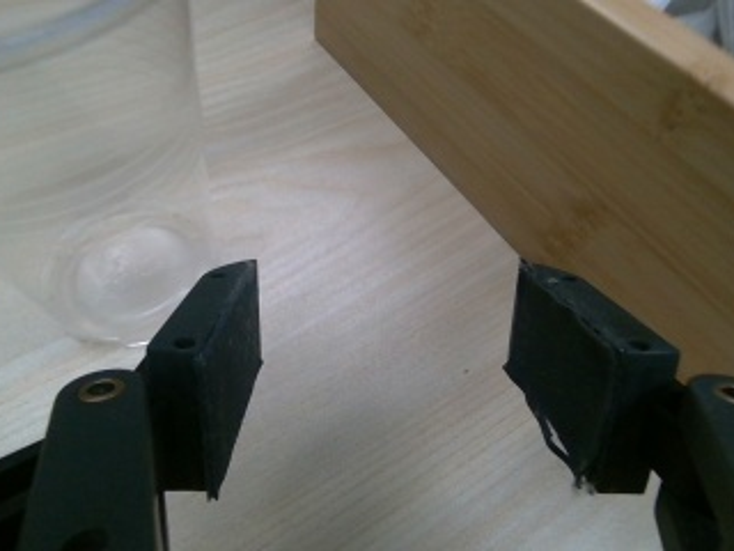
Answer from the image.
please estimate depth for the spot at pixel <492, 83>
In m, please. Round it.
0.14 metres.

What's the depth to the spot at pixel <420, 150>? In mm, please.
186 millimetres.

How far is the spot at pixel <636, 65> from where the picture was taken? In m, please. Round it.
0.11 metres.

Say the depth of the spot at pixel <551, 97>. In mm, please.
128 millimetres.

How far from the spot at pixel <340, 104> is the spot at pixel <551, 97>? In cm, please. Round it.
9 centimetres.

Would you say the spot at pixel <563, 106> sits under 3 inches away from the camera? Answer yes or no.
No.

